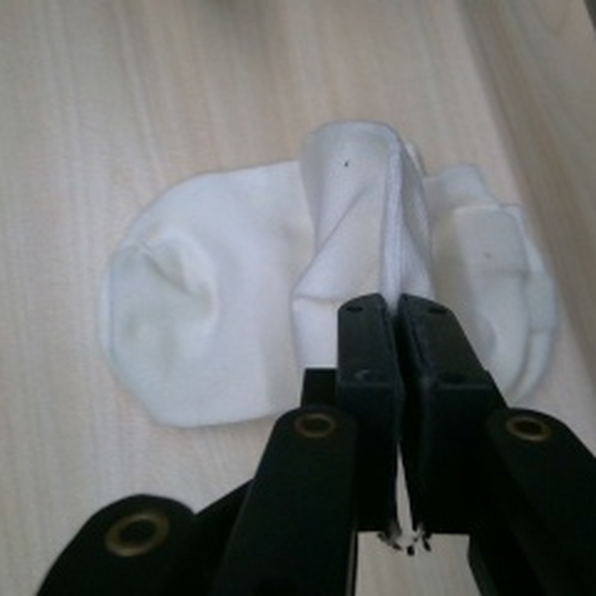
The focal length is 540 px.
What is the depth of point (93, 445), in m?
0.176
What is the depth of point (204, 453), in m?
0.176
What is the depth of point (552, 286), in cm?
18.3
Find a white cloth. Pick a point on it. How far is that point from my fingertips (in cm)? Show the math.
Where the fingertips would meet: pixel (379, 329), depth ≈ 11.2 cm
White cloth: pixel (261, 242), depth ≈ 18.5 cm
Forward = object depth - fingertip depth = 18.5 - 11.2 = 7.3 cm
Right of the fingertips ≈ -3.5 cm
Down from the fingertips ≈ -2.6 cm
Distance = sqrt(forward^2 + right^2 + down^2) = sqrt(7.3^2 + (-3.5)^2 + (-2.6)^2) = 8.5 cm
